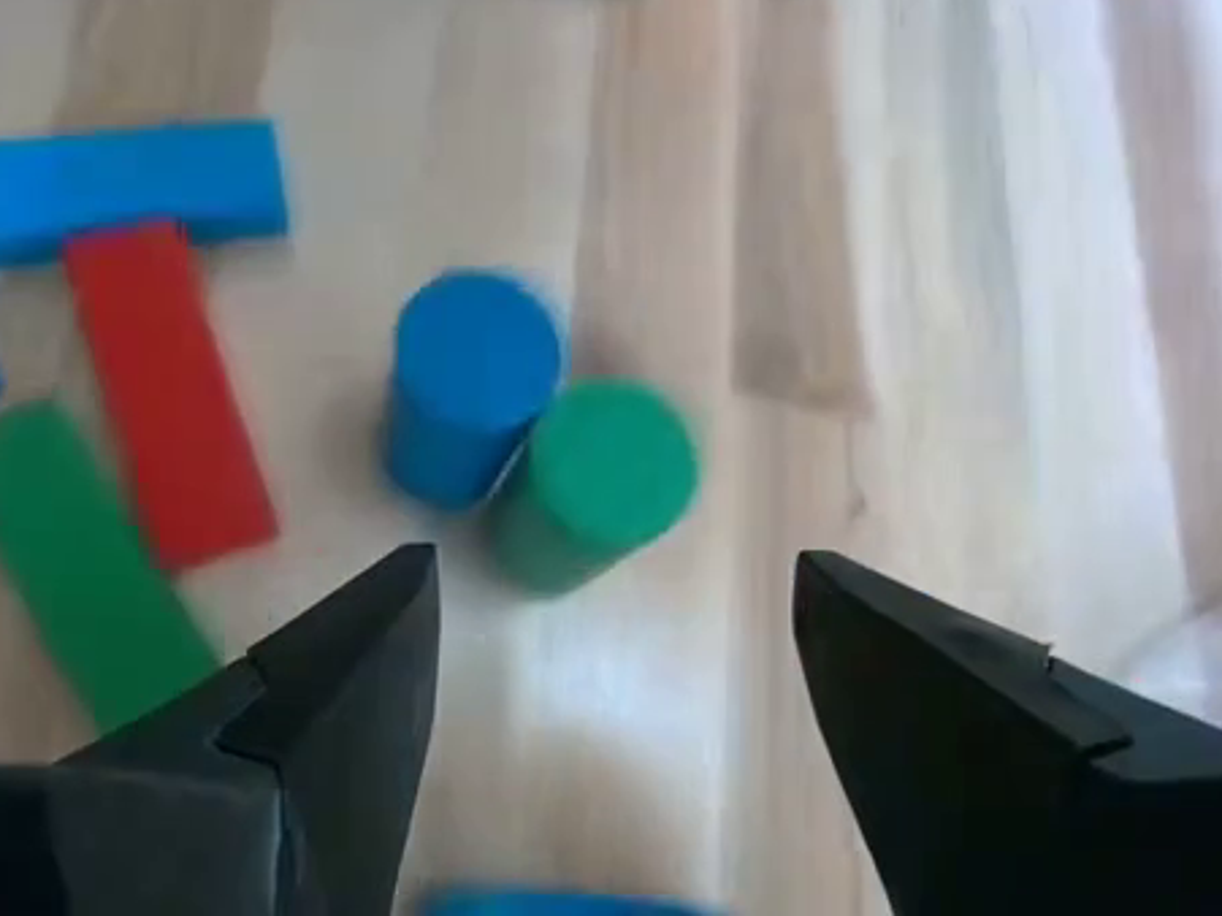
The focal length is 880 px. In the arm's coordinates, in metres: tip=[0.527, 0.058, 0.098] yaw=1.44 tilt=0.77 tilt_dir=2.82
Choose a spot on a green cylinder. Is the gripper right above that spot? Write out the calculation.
Green cylinder: pixel (597, 486)
Going straight down, the gripper lands at: (525, 672)
Gap right in the picture ≈ 0.002 m
Gap up in the picture ≈ 0.022 m
Picture right, in the arm's axes = (cos(yaw), sin(yaw)) = (cos(1.44), sin(1.44)) = (0.130, 0.991)
Picture up, in the arm's axes = (-sin(yaw), cos(yaw)) = (-0.991, 0.130)
Move = gap right × picture right + gap up × picture up = 0.002 × (0.130, 0.991) + 0.022 × (-0.991, 0.130) = (-0.022, 0.005) m
Goal = tip + move = (0.527, 0.058) + (-0.022, 0.005) = (0.505, 0.063) m
Length of the move = √((-0.022)² + 0.005²) = 0.023 m
Lined up (within 0.02 m)? 0.023 ≥ 0.02, so no
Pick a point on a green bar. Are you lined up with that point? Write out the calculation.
Green bar: pixel (77, 570)
Going straight down, the gripper lands at: (525, 672)
Gap right in the picture ≈ -0.092 m
Gap up in the picture ≈ 0.015 m
Picture right, in the arm's axes = (cos(yaw), sin(yaw)) = (cos(1.44), sin(1.44)) = (0.130, 0.991)
Picture up, in the arm's axes = (-sin(yaw), cos(yaw)) = (-0.991, 0.130)
Move = gap right × picture right + gap up × picture up = -0.092 × (0.130, 0.991) + 0.015 × (-0.991, 0.130) = (-0.027, -0.089) m
Goal = tip + move = (0.527, 0.058) + (-0.027, -0.089) = (0.500, -0.031) m
Length of the move = √((-0.027)² + (-0.089)²) = 0.093 m
Lined up (within 0.02 m)? 0.093 ≥ 0.02, so no
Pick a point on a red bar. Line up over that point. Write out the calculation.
Red bar: pixel (169, 388)
Going straight down, the gripper lands at: (525, 672)
Gap right in the picture ≈ -0.080 m
Gap up in the picture ≈ 0.054 m
Picture right, in the arm's axes = (cos(yaw), sin(yaw)) = (cos(1.44), sin(1.44)) = (0.130, 0.991)
Picture up, in the arm's axes = (-sin(yaw), cos(yaw)) = (-0.991, 0.130)
Move = gap right × picture right + gap up × picture up = -0.080 × (0.130, 0.991) + 0.054 × (-0.991, 0.130) = (-0.064, -0.072) m
Goal = tip + move = (0.527, 0.058) + (-0.064, -0.072) = (0.463, -0.014) m
Length of the move = √((-0.064)² + (-0.072)²) = 0.096 m
Already lined up (within 0.02 m)? 0.096 ≥ 0.02, so no
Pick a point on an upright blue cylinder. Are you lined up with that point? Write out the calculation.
Upright blue cylinder: pixel (470, 388)
Going straight down, the gripper lands at: (525, 672)
Gap right in the picture ≈ -0.020 m
Gap up in the picture ≈ 0.039 m
Picture right, in the arm's axes = (cos(yaw), sin(yaw)) = (cos(1.44), sin(1.44)) = (0.130, 0.991)
Picture up, in the arm's axes = (-sin(yaw), cos(yaw)) = (-0.991, 0.130)
Move = gap right × picture right + gap up × picture up = -0.020 × (0.130, 0.991) + 0.039 × (-0.991, 0.130) = (-0.041, -0.015) m
Goal = tip + move = (0.527, 0.058) + (-0.041, -0.015) = (0.486, 0.043) m
Length of the move = √((-0.041)² + (-0.015)²) = 0.044 m
Lined up (within 0.02 m)? 0.044 ≥ 0.02, so no
